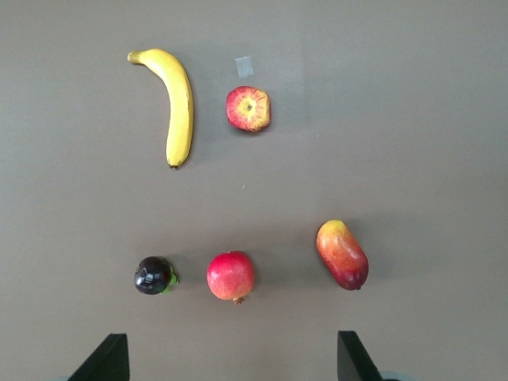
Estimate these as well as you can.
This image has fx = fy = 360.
> In a horizontally flipped copy of this image, which side of the apple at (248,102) would the long curved yellow banana be on, left or right?
A) left B) right
B
> If the image were mistakenly rotated 180 degrees, which side of centre would the long curved yellow banana land on, right or left?
A) left B) right
B
> When a scanner sweeps this picture from top to bottom, does it reach the pomegranate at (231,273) later than the apple?
A) yes B) no
A
> In standard image coordinates, where y grows downward, which of the pomegranate or the long curved yellow banana has the smaller y value?
A) the pomegranate B) the long curved yellow banana
B
